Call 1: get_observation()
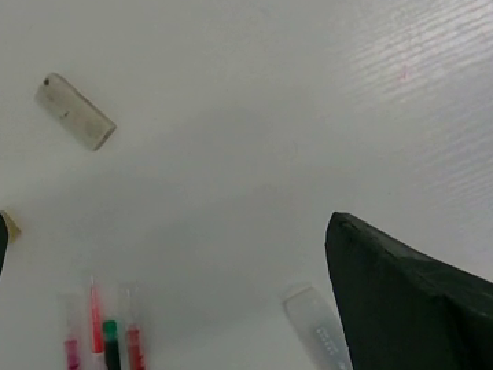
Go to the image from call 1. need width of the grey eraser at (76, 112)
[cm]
2.4 centimeters
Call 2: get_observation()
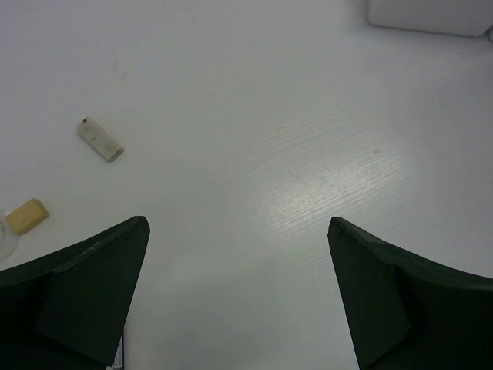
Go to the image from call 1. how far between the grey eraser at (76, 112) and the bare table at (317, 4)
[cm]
15.9 centimeters
